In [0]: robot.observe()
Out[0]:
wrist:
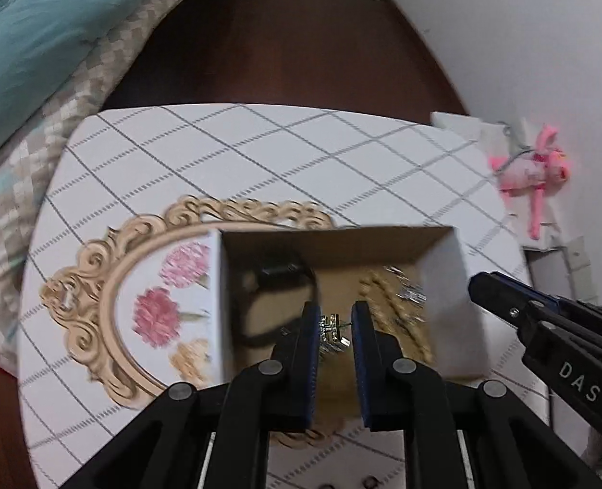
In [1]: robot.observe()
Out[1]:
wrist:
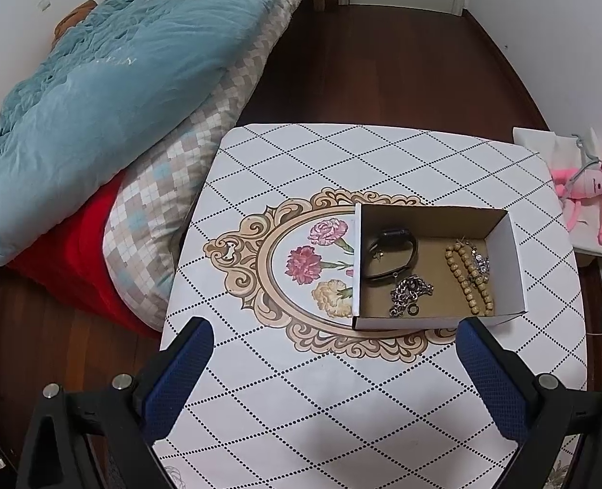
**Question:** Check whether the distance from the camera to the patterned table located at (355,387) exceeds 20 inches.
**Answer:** no

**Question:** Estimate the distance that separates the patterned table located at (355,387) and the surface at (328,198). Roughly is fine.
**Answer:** ~9 inches

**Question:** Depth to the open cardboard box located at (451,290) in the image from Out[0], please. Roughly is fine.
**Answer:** ~8 inches

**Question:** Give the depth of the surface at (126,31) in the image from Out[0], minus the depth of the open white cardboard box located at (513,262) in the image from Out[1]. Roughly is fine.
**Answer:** 5 inches

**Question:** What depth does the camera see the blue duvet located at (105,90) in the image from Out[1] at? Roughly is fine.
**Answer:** ~13 inches

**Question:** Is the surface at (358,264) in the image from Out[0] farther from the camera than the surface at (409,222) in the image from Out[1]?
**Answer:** no

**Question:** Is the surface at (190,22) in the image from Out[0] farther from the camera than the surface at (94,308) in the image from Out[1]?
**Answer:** yes

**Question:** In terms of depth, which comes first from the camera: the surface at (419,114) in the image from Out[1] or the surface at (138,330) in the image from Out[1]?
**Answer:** the surface at (138,330) in the image from Out[1]

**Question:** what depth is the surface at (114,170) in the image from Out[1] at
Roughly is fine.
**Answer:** ~15 inches

